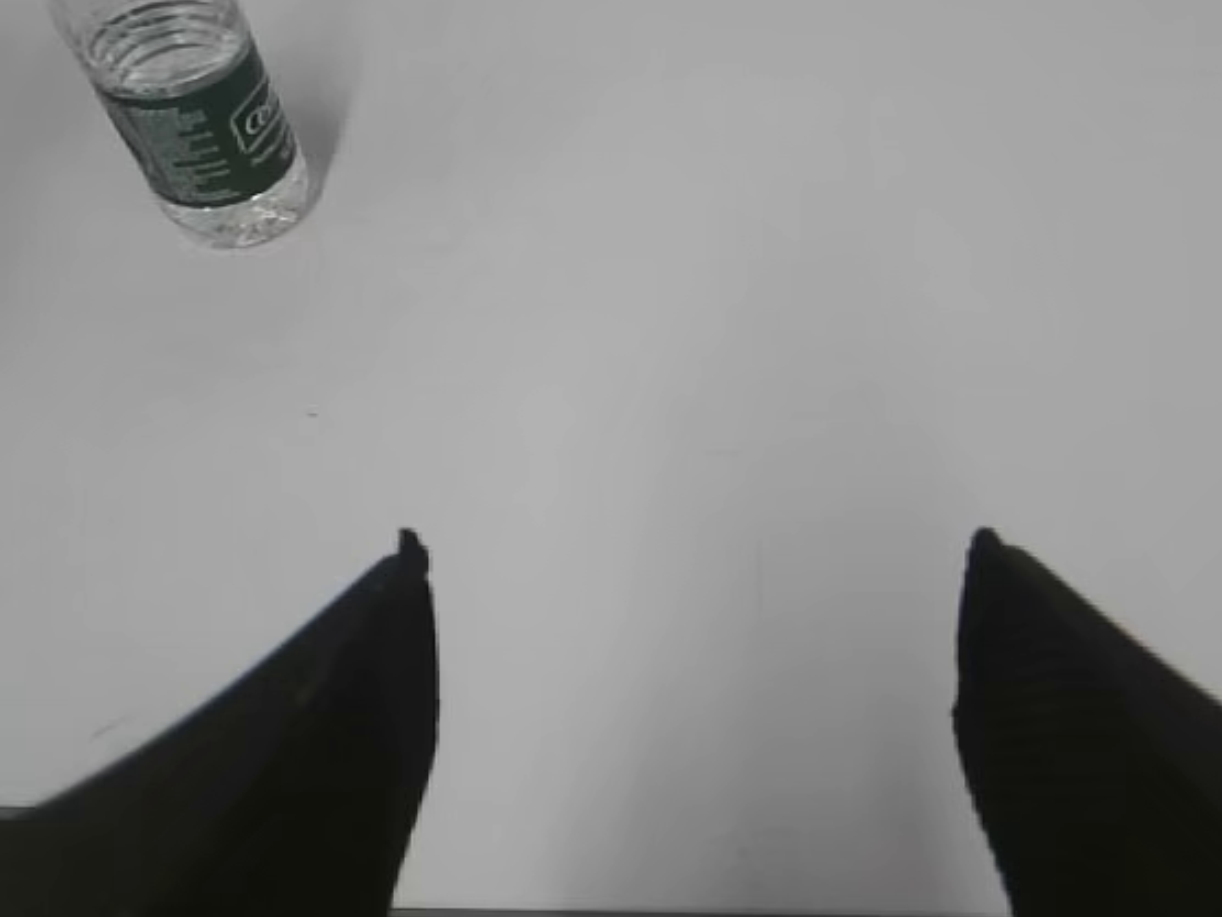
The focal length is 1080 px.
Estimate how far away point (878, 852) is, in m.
0.313
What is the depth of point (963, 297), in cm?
43.7
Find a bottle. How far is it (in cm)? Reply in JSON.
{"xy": [194, 93], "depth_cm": 38.4}
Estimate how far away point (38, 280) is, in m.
0.436
